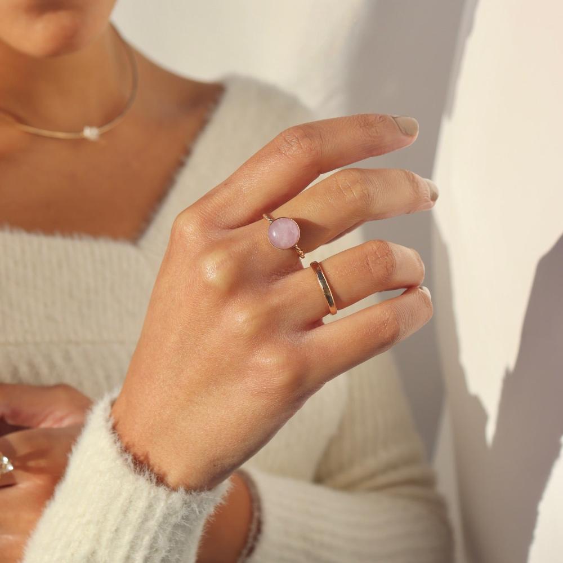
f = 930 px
Guess how far the gold gemstone ring at pixel (284, 233) is from the lens. Reply in plain English.

Close to 302 millimetres.

Let me know the depth of the plain gold ring at pixel (324, 286). Reply in plain English.

306 millimetres.

Could you check if the spot at (209, 368) is closer to the camera than 700 millimetres?

Yes.

Along the viewing direction, how far away is the spot at (491, 368)? Reply in plain English.

I'd say 397 millimetres.

